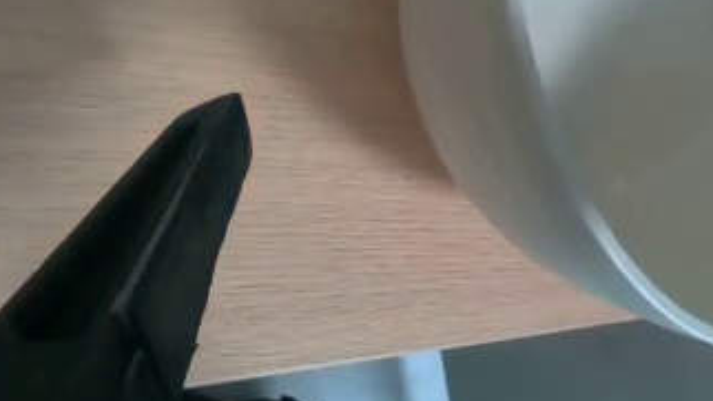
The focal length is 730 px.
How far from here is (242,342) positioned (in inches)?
5.46

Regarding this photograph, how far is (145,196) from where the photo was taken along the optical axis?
0.327 feet

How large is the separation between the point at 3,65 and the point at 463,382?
0.869m

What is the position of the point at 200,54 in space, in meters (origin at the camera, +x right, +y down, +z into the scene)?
(-0.028, -0.027, 0.135)

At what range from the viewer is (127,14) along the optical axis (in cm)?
12.9

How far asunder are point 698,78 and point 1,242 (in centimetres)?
16.6

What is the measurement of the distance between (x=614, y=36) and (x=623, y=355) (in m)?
0.570

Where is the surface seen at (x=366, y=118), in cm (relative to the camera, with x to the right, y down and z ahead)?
(0.3, -1.8, 15.4)

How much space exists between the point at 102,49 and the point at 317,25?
0.042m

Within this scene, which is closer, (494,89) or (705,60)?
(494,89)

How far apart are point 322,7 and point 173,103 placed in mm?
37

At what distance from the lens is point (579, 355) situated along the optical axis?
0.742m

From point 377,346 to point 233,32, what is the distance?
0.069 metres

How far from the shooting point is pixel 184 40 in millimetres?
134

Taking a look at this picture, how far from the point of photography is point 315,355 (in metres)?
0.146

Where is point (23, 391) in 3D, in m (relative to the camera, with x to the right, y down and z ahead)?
(-0.032, 0.018, 0.076)

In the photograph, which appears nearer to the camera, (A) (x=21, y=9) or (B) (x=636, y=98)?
(A) (x=21, y=9)

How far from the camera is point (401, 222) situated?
157 mm

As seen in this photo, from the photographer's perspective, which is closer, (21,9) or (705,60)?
(21,9)

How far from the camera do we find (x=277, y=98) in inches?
5.63

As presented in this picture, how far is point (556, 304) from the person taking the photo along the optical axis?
0.184 metres
